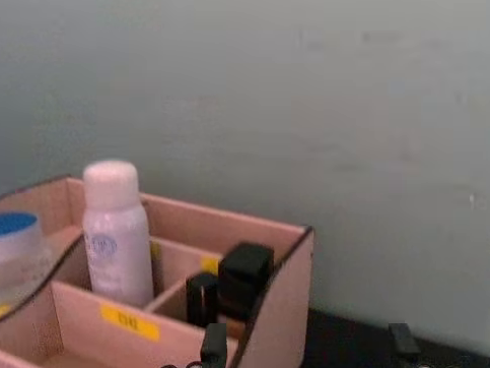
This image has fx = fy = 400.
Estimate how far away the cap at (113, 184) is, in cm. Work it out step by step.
True size ≈ 3.5 cm
Endpoints: (84, 187), (137, 182)
Apparent size = √((137 − 84)² + (187 − 182)²) = 53 px
Distance from the camera = focal length × true size / apparent size = 400 × 3.5 / 53 = 26.4 cm
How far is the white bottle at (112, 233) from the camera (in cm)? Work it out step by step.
True size ≈ 4.3 cm
Endpoints: (85, 236), (148, 231)
Apparent size = √((148 − 85)² + (236 − 231)²) = 63 px
Distance from the camera = focal length × true size / apparent size = 400 × 4.3 / 63 = 27.3 cm
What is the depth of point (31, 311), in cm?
28.3
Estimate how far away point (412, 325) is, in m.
0.435
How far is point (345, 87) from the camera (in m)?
0.374
